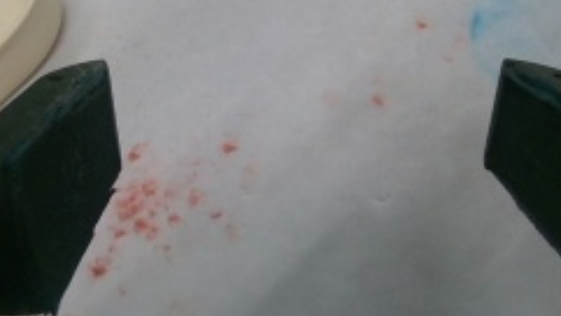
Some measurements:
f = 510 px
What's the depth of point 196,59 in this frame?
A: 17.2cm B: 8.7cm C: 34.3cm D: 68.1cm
A
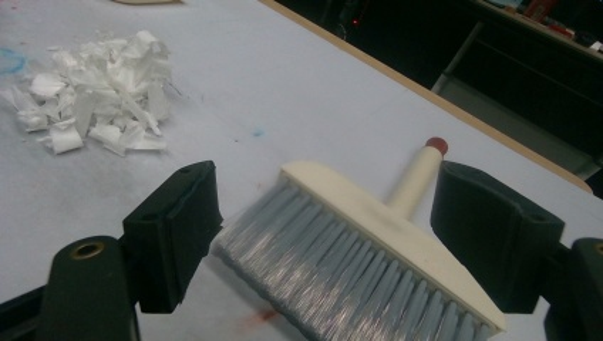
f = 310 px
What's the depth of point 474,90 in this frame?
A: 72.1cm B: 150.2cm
B
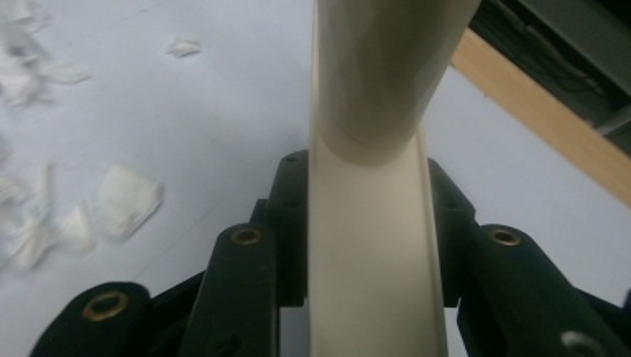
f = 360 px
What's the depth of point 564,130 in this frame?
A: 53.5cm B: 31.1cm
B
